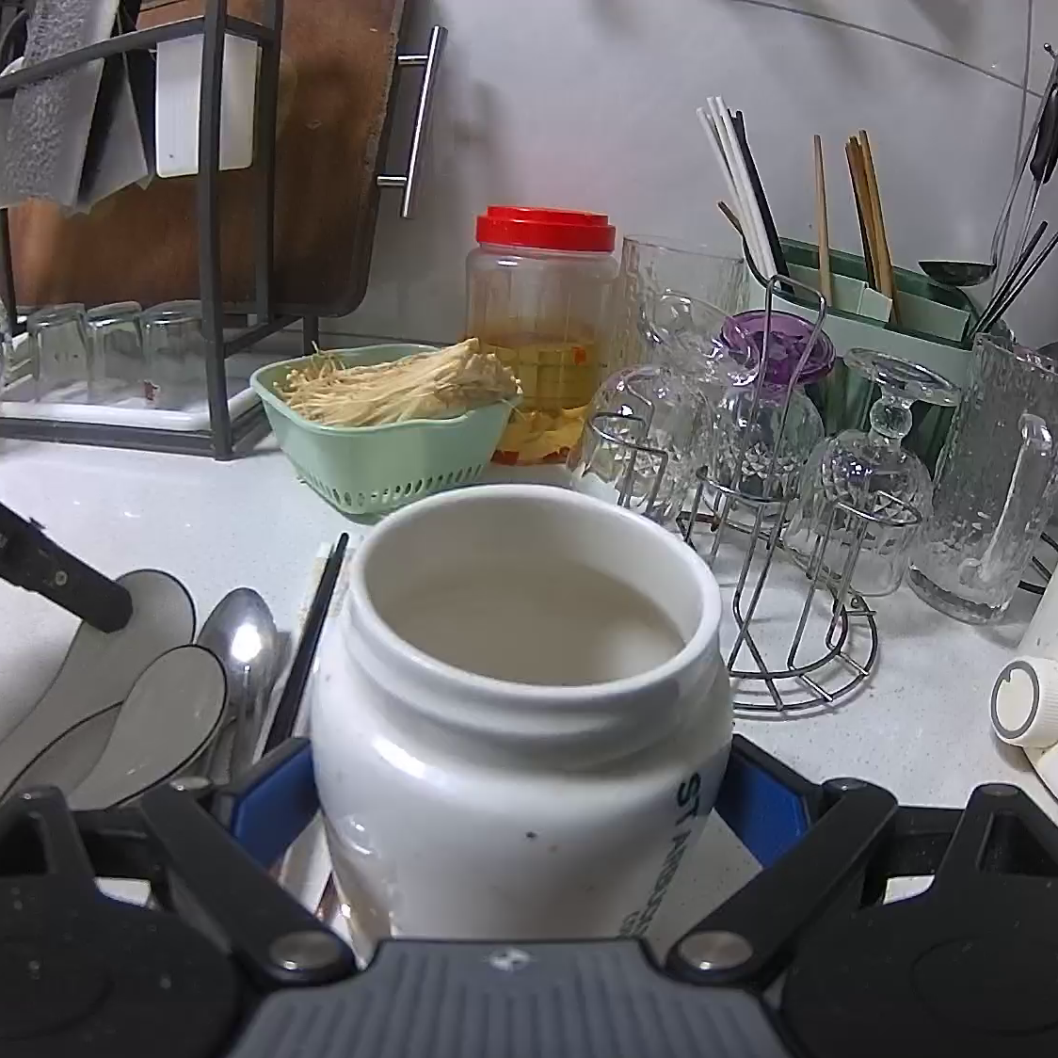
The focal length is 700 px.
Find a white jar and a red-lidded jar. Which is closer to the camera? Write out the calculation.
White jar: at (546, 609), depth: about 13.1 cm
Red-lidded jar: at (540, 269), depth: about 39.7 cm
Comparison: 13.1 < 39.7
Closer: white jar
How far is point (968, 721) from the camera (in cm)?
27.4
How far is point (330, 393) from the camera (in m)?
0.39
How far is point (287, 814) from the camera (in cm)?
10.0
